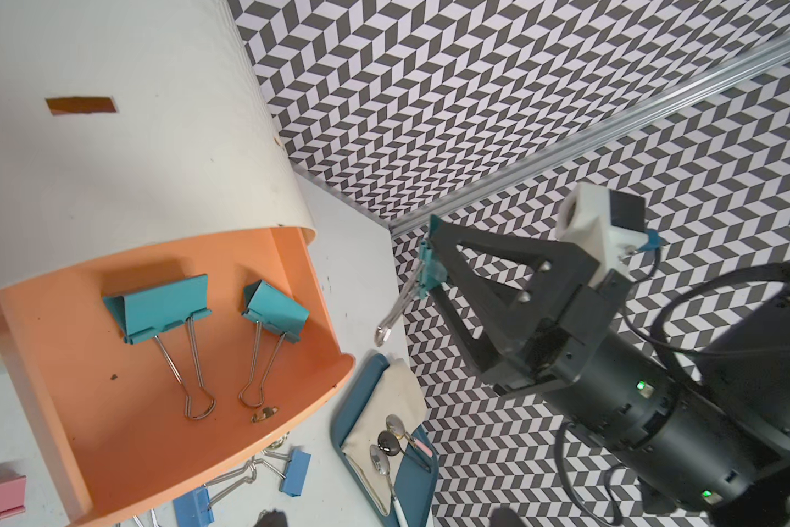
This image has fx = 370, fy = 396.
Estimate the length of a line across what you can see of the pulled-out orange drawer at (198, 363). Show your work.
Real size ≈ 19.4 cm
Edges: (27, 415), (330, 323)
Size in pixels = sqrt((330 - 27)^2 + (415 - 323)^2) = 317 px
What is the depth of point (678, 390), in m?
0.199
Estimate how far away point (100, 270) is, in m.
0.198
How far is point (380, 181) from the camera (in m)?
0.794
